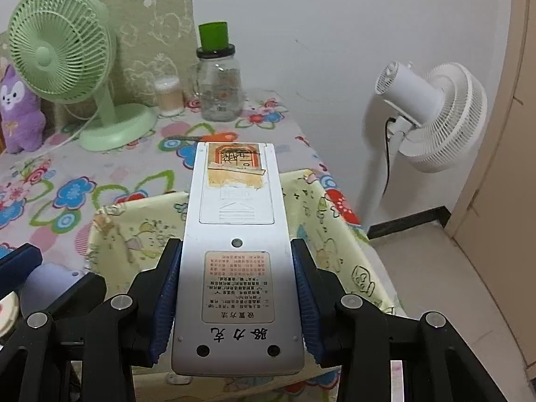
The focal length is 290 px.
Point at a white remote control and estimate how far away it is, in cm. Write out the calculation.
Position in the image: (235, 227)
Opposite edges: (182, 259), (292, 260)
Apparent size = sqrt((292 - 182)^2 + (260 - 259)^2) = 110 px
Actual size ≈ 4.2 cm
Distance from the camera = focal length * actual size / apparent size = 290 * 4.2 / 110 = 11.1 cm
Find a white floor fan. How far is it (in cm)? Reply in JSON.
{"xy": [431, 119], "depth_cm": 54.4}
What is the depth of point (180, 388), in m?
0.118
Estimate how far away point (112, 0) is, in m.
0.496
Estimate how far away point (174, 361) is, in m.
0.080
